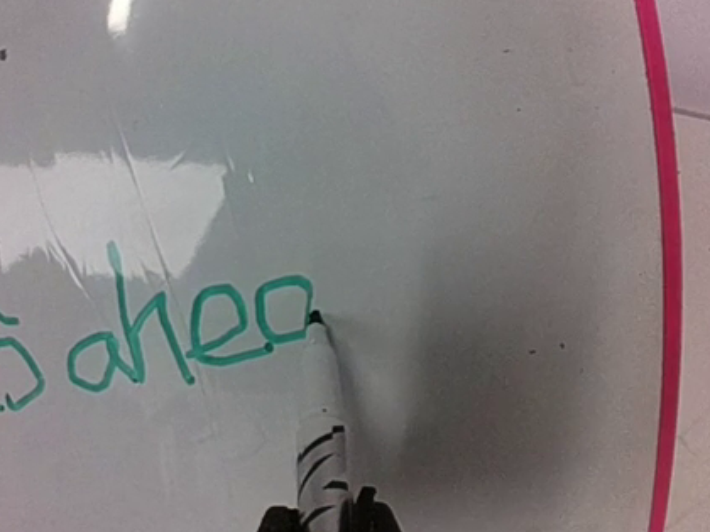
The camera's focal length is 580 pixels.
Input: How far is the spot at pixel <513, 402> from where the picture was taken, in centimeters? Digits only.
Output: 14.5
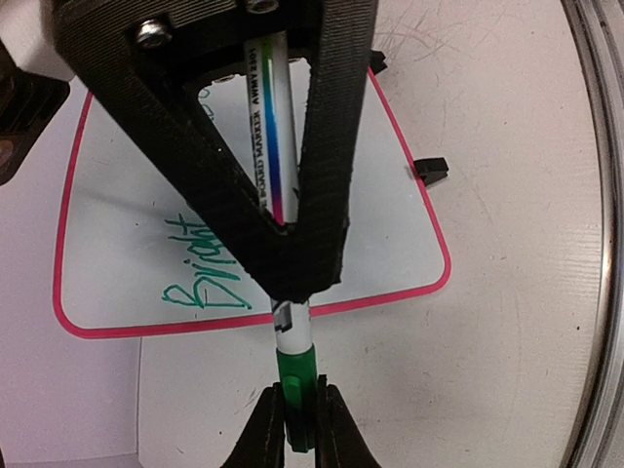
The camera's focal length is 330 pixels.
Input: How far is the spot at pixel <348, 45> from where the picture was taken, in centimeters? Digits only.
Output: 5.4
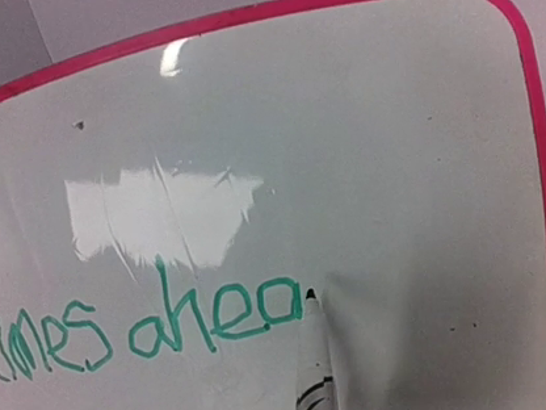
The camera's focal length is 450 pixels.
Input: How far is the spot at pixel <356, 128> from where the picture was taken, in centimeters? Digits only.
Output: 14.0
